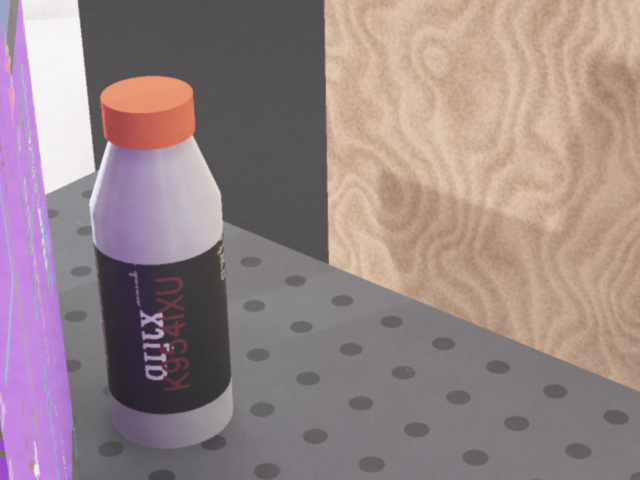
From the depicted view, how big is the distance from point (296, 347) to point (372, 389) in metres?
0.041

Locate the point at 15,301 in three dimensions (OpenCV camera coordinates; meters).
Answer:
(-0.067, 0.014, 0.322)

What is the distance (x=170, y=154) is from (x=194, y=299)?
5.2 cm

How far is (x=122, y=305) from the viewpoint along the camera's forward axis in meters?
0.495

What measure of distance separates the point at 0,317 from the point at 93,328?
12.10 inches

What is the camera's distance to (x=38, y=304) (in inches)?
15.29

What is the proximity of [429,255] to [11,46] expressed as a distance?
0.507 meters

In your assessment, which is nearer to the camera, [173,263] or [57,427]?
[57,427]

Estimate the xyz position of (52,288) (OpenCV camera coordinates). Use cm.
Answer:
(-8.3, 1.5, 45.2)

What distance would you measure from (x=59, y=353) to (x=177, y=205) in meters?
0.062

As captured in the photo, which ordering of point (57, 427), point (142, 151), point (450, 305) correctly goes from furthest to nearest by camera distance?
point (450, 305) → point (142, 151) → point (57, 427)

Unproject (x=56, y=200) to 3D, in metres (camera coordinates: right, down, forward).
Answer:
(-0.124, -0.019, 0.690)

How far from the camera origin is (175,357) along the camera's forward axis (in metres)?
0.502

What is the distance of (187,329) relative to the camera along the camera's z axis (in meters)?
0.499

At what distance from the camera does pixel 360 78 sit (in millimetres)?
838

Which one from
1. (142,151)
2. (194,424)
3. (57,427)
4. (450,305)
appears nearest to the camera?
(57,427)

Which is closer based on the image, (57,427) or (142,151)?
(57,427)

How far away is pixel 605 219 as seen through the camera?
762mm

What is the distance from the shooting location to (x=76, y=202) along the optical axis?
688mm

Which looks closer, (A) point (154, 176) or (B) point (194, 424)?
(A) point (154, 176)

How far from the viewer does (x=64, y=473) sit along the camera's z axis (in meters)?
0.432

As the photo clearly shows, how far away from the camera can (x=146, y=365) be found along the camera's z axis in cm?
50.4

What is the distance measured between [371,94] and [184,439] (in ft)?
1.186
